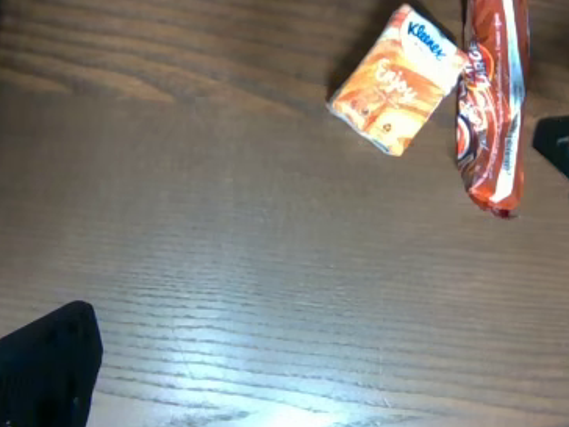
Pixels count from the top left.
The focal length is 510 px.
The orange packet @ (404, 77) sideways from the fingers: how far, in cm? 3.8 centimeters to the right
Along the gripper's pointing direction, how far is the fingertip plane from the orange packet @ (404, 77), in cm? 20.9 centimeters
